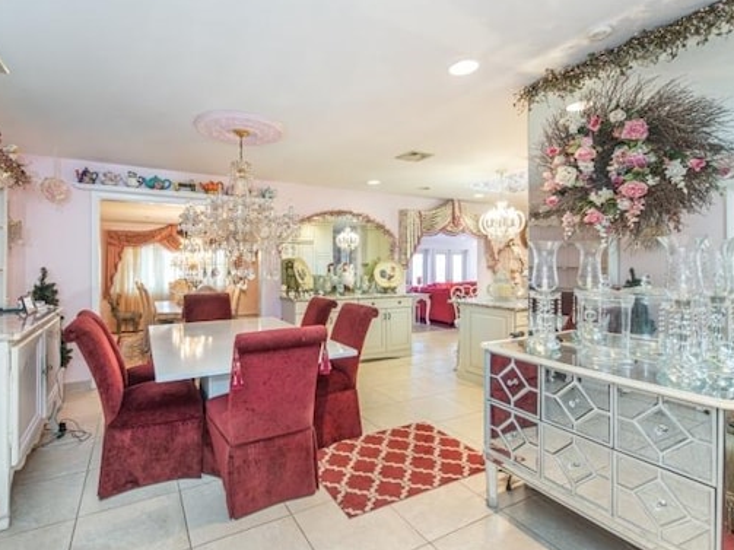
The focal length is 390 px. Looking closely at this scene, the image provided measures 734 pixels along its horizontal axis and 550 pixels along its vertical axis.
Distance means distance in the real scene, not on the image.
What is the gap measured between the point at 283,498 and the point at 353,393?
96 centimetres

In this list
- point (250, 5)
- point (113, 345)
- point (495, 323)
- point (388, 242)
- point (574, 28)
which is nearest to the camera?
point (250, 5)

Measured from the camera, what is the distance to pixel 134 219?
7.36 meters

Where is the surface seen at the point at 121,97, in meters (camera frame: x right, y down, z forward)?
(-1.60, -1.16, 2.38)

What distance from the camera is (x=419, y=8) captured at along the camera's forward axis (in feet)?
5.43

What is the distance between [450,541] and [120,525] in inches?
64.2

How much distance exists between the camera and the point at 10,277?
10.8ft

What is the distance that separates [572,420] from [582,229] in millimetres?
1069

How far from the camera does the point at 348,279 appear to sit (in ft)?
18.9

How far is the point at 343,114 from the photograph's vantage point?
281cm

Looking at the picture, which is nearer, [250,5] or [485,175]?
[250,5]

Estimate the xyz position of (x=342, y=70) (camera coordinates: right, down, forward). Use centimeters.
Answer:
(-15, -115, 217)

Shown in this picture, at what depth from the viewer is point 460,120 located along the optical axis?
2994 mm

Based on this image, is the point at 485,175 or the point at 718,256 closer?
the point at 718,256

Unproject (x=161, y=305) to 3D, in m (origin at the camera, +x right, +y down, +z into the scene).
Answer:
(-3.59, 0.53, 6.48)

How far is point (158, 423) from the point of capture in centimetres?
221

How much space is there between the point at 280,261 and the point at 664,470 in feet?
14.4

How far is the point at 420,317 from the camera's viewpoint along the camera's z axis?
8694 mm

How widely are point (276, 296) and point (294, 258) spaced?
0.57m

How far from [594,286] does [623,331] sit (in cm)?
27

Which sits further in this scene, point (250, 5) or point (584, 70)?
point (584, 70)

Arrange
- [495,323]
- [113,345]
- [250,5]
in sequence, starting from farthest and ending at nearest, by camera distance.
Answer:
[495,323], [113,345], [250,5]

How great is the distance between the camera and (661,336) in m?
1.94
